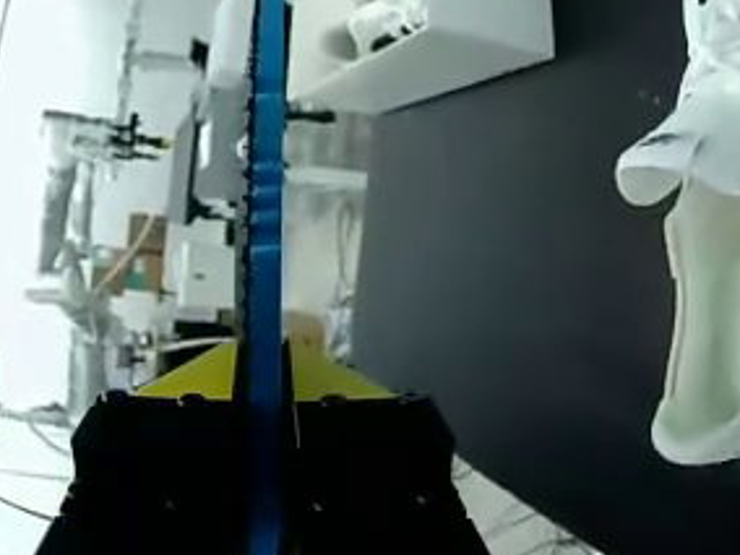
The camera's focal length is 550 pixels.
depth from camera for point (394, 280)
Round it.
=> 73 cm
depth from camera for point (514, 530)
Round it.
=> 154 cm
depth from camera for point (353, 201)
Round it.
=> 281 cm
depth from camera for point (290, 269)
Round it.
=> 368 cm
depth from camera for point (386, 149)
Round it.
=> 76 cm
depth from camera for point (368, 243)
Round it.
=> 81 cm
